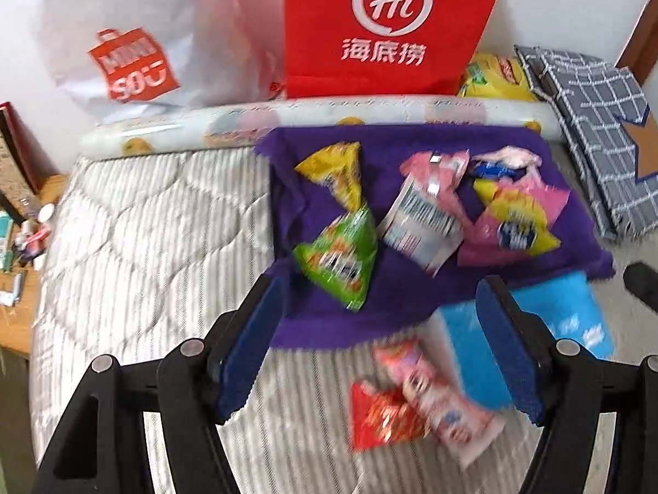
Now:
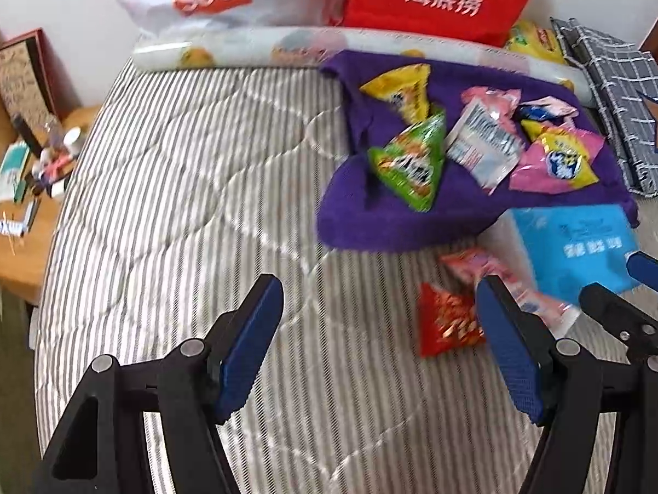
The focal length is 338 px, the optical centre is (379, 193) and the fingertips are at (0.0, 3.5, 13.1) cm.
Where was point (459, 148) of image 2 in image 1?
[394, 233]
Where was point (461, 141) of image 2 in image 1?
[397, 226]
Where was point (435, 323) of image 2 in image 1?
[365, 421]
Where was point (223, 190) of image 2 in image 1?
[167, 290]
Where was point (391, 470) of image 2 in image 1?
out of view
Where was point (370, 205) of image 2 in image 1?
[297, 308]
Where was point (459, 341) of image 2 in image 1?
[391, 436]
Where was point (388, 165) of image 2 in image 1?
[316, 263]
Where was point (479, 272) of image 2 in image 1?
[409, 374]
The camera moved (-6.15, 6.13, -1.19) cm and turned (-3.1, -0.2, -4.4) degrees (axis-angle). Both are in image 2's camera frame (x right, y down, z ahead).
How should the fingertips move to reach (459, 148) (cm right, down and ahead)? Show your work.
In image 1: (394, 233)
Lens distortion: small
With the camera's turn undone = (394, 233) rotated by (3.1, 0.2, 4.4) degrees = (393, 216)
Shift in y = 216 - 148 = 68 px
Pixels from centre = 216 - 193 = 23 px
Depth = (focal length * move down - pixels from centre * move ahead) / shift = (338 * 6.13 - 23 * (-1.19)) / 68 = (2071.94 - (-27.37)) / 68 = 2099.31 / 68 = 30.9 cm
Right of the camera ≈ 7.5 cm
Down from the camera ≈ -4.2 cm
Offset = (right, down, depth) - fingertips = (7.5, -4.2, 30.9) - (0.0, 3.5, 13.1) = (7.5, -7.7, 17.8) cm
Between the fingers? no
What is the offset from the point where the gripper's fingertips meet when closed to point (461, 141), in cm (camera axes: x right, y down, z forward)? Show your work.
In image 1: (397, 226)
Lens distortion: small
With the camera's turn undone = (397, 226) rotated by (3.1, 0.2, 4.4) degrees = (396, 209)
Shift in y = 209 - 141 = 68 px
Pixels from centre = 209 - 193 = 16 px
Depth = (focal length * move down - pixels from centre * move ahead) / shift = (338 * 6.13 - 16 * (-1.19)) / 68 = (2071.94 - (-19.04)) / 68 = 2090.98 / 68 = 30.7 cm
Right of the camera ≈ 7.7 cm
Down from the camera ≈ -4.8 cm
Offset = (right, down, depth) - fingertips = (7.7, -4.8, 30.7) - (0.0, 3.5, 13.1) = (7.7, -8.3, 17.6) cm
Between the fingers? no
